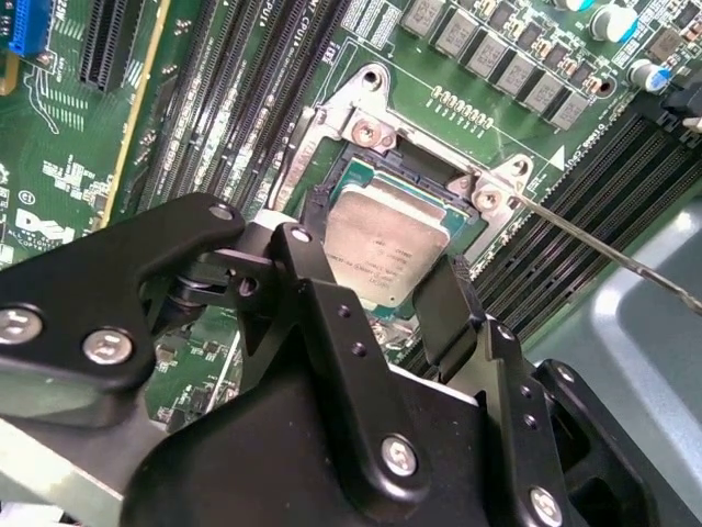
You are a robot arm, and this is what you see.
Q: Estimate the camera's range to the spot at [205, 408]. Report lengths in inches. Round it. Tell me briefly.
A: 8 inches from the camera.
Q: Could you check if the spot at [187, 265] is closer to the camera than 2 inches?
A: No.
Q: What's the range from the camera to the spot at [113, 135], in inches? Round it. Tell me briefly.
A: The depth is 5 inches.
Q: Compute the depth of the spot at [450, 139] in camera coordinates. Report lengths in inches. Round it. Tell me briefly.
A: The spot at [450, 139] sits about 5 inches away.
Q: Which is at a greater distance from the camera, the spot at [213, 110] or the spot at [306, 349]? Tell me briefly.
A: Probably the spot at [213, 110].
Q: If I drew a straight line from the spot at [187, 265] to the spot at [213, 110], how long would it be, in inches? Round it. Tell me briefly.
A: Best guess: 2 inches.
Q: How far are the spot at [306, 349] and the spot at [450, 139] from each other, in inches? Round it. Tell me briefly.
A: Looks like 3 inches.
